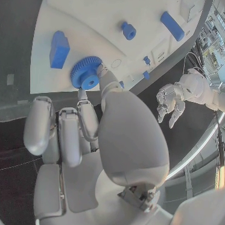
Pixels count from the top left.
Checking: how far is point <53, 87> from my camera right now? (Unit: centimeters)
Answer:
About 11.4 cm
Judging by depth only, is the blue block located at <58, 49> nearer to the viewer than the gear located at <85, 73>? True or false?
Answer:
True
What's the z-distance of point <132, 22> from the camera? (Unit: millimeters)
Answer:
About 70 mm
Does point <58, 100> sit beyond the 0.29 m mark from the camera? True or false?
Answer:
False
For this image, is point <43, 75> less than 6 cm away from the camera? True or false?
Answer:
False
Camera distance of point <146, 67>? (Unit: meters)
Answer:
About 0.252 m
